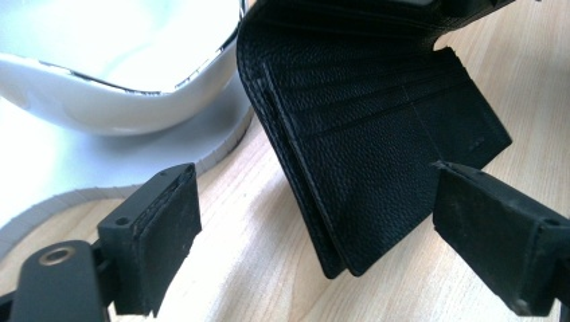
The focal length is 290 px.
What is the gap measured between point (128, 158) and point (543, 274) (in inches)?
7.41

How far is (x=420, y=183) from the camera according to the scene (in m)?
0.147

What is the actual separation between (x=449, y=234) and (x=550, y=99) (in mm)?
247

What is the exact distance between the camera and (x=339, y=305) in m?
0.157

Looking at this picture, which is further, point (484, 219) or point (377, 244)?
point (377, 244)

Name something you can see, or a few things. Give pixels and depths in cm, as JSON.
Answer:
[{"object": "white bowl", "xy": [114, 74], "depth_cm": 19.8}, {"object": "black wallet", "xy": [375, 134], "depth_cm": 14.1}]

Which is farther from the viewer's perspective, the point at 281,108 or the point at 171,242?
the point at 281,108

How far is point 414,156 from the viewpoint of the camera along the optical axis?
0.498ft

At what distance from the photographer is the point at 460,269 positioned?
0.172 meters

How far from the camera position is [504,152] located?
0.217 meters

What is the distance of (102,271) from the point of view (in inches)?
2.39

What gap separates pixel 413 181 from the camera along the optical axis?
14.4 cm

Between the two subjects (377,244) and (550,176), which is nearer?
(377,244)

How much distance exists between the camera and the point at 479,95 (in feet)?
0.717

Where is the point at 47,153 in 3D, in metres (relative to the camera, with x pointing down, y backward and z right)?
(-0.005, -0.171, -0.140)

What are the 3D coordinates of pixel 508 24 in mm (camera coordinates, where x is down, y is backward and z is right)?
(-140, -295, 228)

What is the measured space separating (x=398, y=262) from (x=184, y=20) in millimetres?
216

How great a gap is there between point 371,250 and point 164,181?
0.083m
